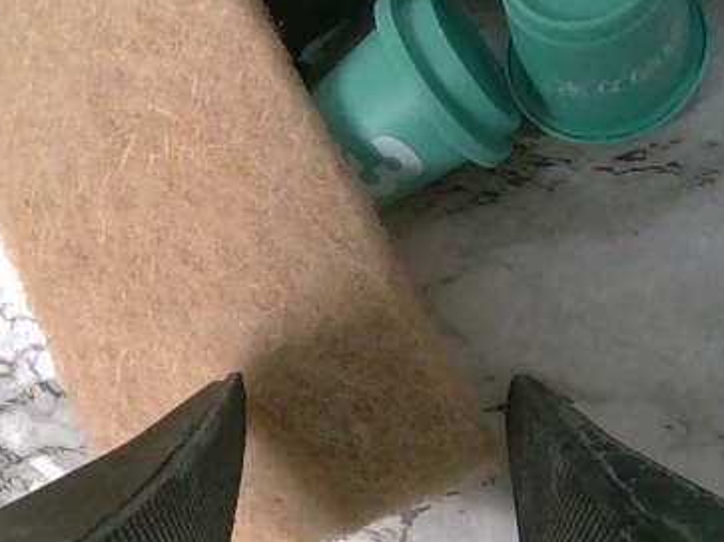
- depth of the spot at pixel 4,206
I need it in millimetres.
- approximately 191 millimetres
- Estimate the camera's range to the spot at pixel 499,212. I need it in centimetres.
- approximately 15.7 centimetres
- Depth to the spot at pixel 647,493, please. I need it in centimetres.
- approximately 8.7 centimetres
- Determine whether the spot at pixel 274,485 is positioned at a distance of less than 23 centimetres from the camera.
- yes
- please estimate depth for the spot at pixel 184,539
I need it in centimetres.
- approximately 10.7 centimetres
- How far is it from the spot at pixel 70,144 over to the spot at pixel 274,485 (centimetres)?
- approximately 8.5 centimetres
